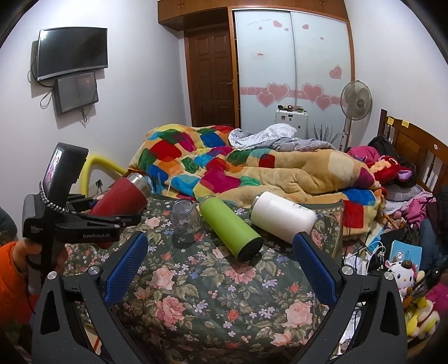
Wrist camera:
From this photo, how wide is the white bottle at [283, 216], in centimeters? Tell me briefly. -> Measured across, the white bottle at [283, 216] comes to 8.0 centimeters.
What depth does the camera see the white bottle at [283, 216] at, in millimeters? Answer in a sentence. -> The distance from the camera to the white bottle at [283, 216] is 327 millimeters.
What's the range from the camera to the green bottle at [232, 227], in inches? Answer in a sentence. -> Along the camera's viewing axis, the green bottle at [232, 227] is 13.3 inches out.
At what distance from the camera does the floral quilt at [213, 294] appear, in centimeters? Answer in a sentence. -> The estimated depth of the floral quilt at [213, 294] from the camera is 27.7 centimeters.
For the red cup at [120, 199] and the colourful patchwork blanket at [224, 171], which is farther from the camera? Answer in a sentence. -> Depth comparison of the red cup at [120, 199] and the colourful patchwork blanket at [224, 171]: the farther is the colourful patchwork blanket.
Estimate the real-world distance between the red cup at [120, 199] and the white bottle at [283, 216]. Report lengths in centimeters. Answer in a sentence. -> Between the red cup at [120, 199] and the white bottle at [283, 216], the distance is 29.2 centimeters.
